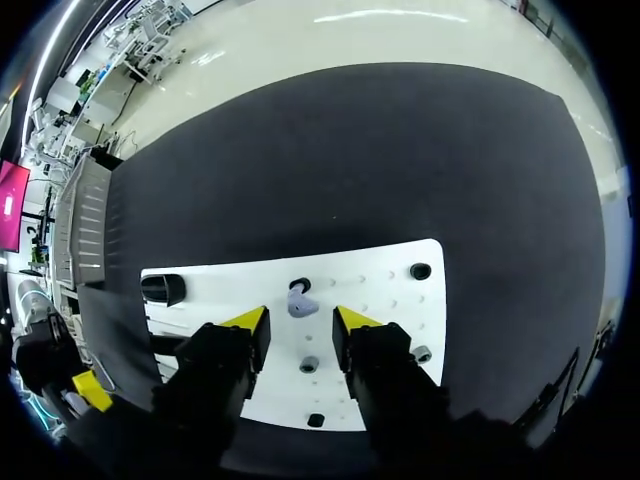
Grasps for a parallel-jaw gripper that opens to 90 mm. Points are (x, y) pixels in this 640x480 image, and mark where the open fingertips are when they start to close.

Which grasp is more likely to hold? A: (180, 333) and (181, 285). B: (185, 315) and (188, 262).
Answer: B

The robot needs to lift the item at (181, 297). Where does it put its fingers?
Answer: [[164, 285], [209, 287]]

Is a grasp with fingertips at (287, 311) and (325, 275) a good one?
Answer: Yes

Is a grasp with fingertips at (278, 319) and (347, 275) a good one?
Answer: Yes

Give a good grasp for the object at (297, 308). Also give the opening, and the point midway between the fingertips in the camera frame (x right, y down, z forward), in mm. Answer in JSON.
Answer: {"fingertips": [[264, 281], [352, 313]], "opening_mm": 63, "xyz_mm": [-1, 42, 134]}

